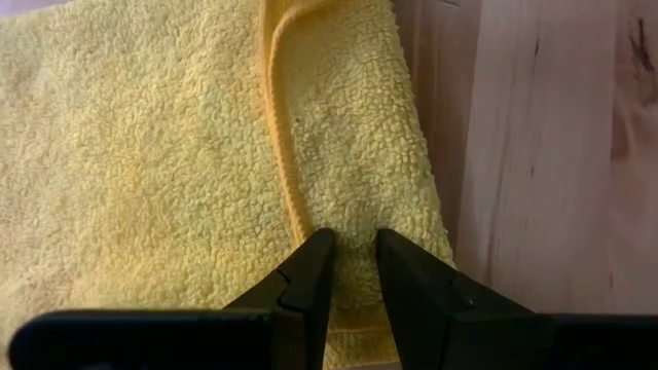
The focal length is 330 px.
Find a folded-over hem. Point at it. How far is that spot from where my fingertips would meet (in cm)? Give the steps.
Where the fingertips would meet: at (362, 245), depth ≈ 11.0 cm
Folded-over hem: at (355, 220), depth ≈ 10.0 cm
Forward = object depth − fingertip depth = 10.0 − 11.0 = -1.0 cm
Right of the fingertips ≈ -0.3 cm
Down from the fingertips ≈ -0.9 cm
Total distance = √(forward² + right² + down²) = √((-1.0)² + (-0.3)² + (-0.9)²) = 1.4 cm
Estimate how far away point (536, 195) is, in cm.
9.6
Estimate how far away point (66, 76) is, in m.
0.134
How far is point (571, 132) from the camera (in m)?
0.095
